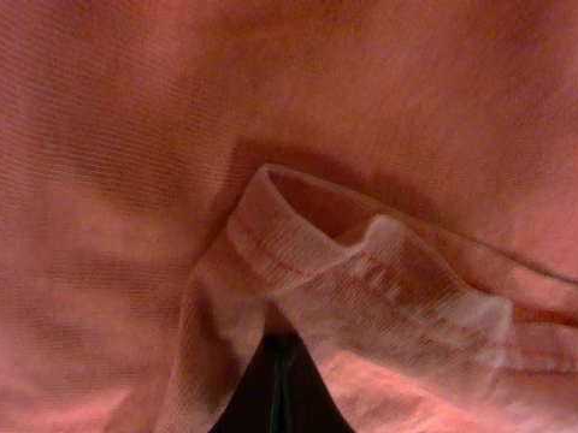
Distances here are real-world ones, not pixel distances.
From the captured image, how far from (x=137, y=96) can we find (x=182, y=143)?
12 millimetres

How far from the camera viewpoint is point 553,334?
0.132 meters

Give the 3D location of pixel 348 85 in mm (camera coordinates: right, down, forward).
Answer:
(13, -29, 86)

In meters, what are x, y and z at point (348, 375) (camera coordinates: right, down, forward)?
(0.017, 0.046, 0.113)

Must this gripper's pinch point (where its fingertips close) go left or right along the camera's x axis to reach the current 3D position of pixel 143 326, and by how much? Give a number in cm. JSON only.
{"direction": "left", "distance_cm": 3.3}

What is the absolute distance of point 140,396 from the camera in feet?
0.325

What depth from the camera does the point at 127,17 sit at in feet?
0.228

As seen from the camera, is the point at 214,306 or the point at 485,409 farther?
the point at 485,409

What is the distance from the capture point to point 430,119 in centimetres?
9.4

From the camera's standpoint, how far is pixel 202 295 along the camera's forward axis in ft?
0.301

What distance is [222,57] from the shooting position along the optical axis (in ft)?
0.256

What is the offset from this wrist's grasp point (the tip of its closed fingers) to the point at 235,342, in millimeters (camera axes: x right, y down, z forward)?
(-12, -3, 2)

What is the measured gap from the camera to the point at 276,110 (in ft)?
0.277

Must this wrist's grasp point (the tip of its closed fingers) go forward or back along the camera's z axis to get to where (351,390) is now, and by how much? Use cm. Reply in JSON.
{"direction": "forward", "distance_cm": 2.0}

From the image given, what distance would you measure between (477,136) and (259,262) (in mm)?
63

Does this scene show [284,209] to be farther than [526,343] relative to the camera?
No

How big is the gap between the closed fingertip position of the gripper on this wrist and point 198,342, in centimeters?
2.1

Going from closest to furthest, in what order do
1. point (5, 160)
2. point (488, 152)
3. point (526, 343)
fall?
1. point (5, 160)
2. point (488, 152)
3. point (526, 343)

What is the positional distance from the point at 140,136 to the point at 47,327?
0.048 m

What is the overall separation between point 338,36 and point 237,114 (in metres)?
0.027

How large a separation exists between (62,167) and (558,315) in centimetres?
15.2

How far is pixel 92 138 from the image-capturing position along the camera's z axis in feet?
0.250

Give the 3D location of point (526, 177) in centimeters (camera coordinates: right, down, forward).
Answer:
(6.5, -1.1, 10.6)

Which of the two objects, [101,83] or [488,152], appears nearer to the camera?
[101,83]

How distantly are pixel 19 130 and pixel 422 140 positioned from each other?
0.282ft

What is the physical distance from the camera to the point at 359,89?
8.7cm

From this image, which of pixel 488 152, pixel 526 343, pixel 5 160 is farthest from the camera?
pixel 526 343
